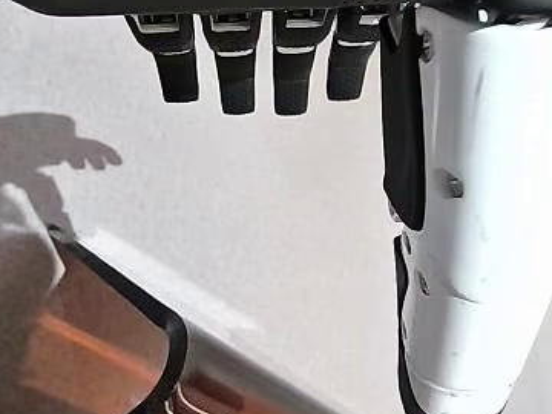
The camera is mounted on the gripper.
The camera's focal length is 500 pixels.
- Along the viewing direction, how far away is the surface at 77,313? In centimetres, please. Leave out the unit.
= 53.0
- What distance is the surface at 209,381 from the camera at? In centimetres, please. Leave out the unit.
= 22.6
- From the surface at 290,170, how far is the surface at 331,373? In centimetres, please. Leave out the unit.
= 30.0
- How far into the scene is the surface at 290,170, counting from the camera? In centimetres, please. Leave out the unit.
= 73.2
